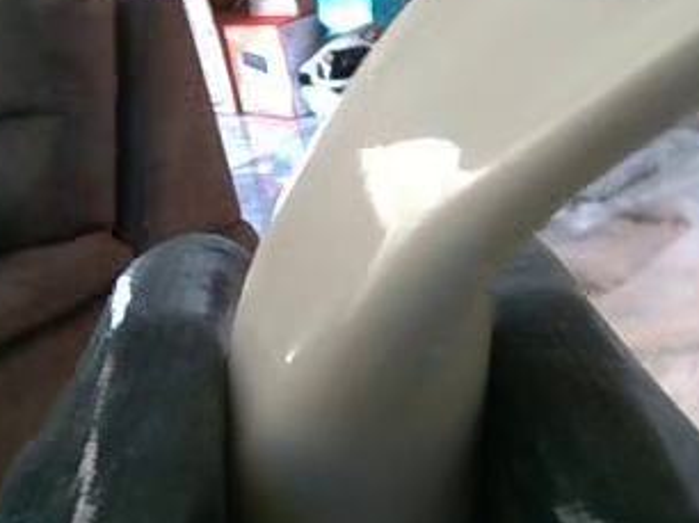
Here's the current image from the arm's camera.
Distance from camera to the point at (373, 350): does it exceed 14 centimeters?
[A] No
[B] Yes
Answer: A
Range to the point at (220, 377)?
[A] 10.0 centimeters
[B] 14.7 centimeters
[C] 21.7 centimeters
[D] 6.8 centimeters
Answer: D
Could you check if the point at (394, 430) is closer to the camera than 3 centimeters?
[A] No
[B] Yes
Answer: A
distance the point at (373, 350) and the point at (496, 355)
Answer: 1.4 centimeters
